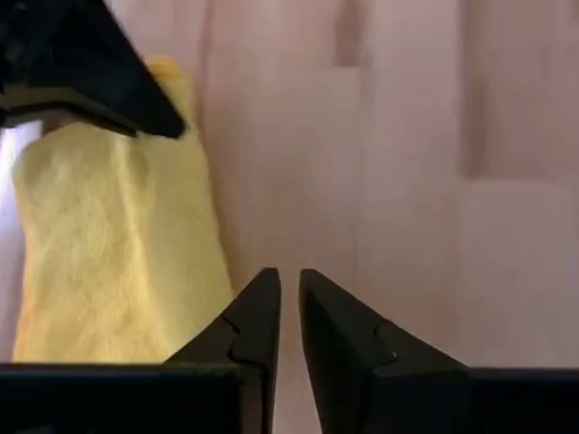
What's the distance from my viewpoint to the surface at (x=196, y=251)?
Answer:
Approximately 17.3cm.
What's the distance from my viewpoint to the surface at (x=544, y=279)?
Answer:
Approximately 16.4cm.
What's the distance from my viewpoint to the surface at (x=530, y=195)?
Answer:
Approximately 17.0cm.
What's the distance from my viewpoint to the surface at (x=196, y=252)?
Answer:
Approximately 17.3cm.
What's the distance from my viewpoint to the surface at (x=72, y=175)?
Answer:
Approximately 18.4cm.
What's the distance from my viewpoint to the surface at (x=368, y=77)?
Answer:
Approximately 19.2cm.
